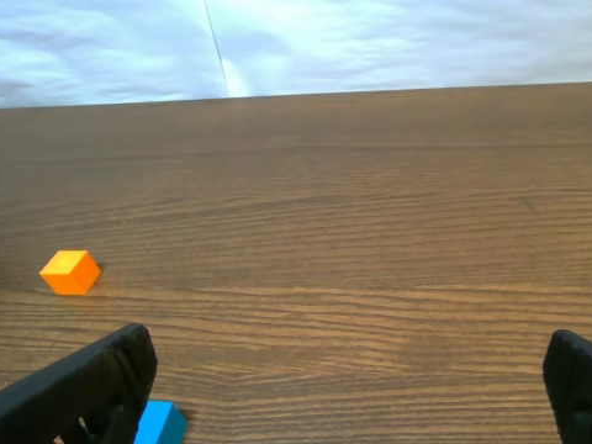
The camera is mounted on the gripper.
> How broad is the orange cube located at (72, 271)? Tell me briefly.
About 0.041m.
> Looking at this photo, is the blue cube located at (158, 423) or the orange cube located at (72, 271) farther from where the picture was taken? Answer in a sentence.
The farther one is the orange cube.
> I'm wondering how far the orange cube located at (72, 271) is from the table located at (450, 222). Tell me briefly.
Roughly 0.321m.
